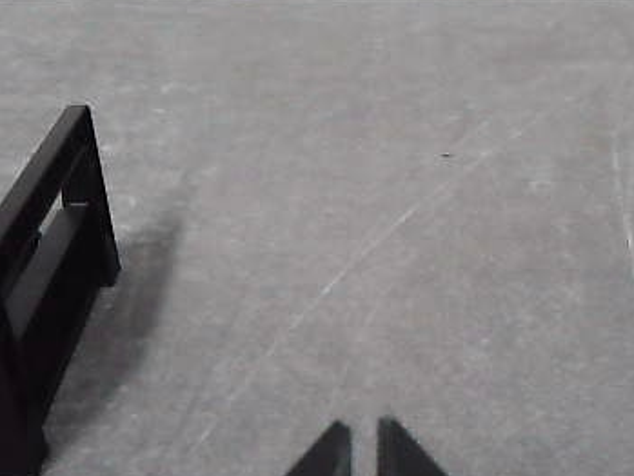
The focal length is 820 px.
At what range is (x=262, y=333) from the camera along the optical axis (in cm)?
32.6

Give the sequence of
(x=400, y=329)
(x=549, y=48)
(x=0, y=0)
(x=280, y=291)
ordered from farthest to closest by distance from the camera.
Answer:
1. (x=0, y=0)
2. (x=549, y=48)
3. (x=280, y=291)
4. (x=400, y=329)

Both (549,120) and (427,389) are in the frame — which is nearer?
(427,389)

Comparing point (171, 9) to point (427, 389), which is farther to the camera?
point (171, 9)

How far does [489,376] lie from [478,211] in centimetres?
11.8

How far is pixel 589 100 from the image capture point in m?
0.508

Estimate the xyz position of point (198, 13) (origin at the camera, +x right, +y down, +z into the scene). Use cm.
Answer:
(-9.3, -17.7, 65.6)

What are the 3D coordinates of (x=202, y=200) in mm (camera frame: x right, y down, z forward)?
(-57, -19, 413)

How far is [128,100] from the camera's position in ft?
1.692

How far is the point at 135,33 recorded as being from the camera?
61.5 centimetres

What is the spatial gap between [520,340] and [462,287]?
0.129 feet

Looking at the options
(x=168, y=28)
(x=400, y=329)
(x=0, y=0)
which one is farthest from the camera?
(x=0, y=0)

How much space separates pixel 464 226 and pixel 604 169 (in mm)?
98

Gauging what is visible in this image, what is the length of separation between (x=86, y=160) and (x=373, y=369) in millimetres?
137

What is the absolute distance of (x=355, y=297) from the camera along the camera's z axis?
34.4 cm

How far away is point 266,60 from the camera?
1.873ft

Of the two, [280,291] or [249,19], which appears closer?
[280,291]

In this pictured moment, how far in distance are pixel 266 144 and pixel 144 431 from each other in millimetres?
217

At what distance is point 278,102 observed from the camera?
511mm

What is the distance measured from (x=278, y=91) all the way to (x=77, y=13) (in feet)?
0.737

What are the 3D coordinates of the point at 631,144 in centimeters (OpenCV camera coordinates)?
(17.8, -5.3, 45.6)

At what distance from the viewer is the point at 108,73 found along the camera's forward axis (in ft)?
1.805

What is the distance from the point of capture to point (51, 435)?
0.929ft
